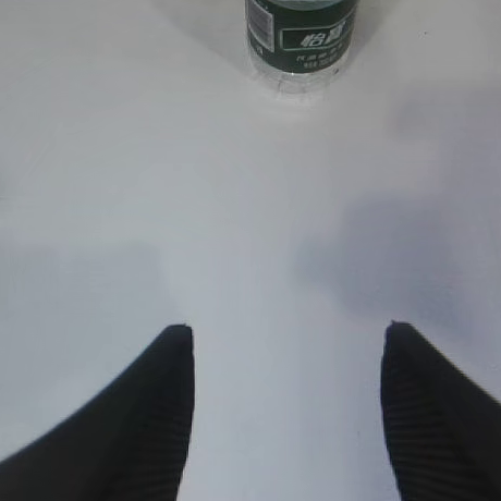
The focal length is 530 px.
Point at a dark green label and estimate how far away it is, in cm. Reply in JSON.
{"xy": [295, 40], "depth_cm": 27.0}
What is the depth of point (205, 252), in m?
0.299
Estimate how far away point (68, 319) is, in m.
0.289
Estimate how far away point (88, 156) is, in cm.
31.5
